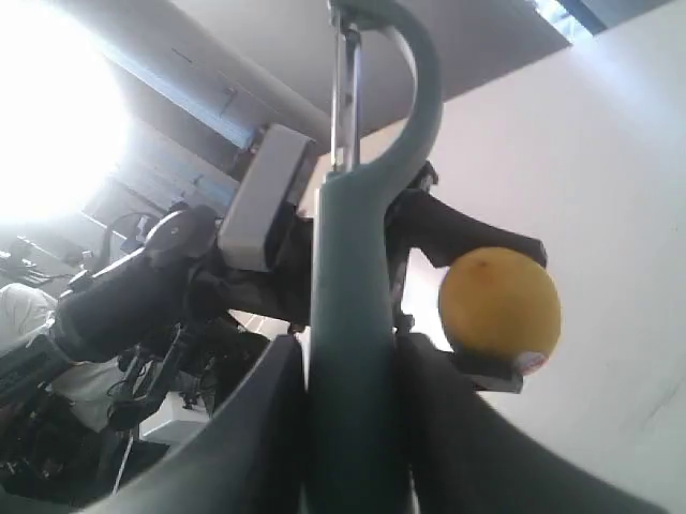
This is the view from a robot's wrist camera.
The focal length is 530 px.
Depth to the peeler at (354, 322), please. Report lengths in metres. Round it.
0.11 metres or so.
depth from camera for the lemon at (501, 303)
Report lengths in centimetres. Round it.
Around 24 centimetres.
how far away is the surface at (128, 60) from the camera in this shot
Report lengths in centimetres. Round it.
About 254 centimetres.
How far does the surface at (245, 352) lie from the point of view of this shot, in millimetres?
That's 1265 millimetres.
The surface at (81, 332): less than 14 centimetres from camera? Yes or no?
no
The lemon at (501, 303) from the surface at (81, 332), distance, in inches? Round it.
About 10 inches apart.
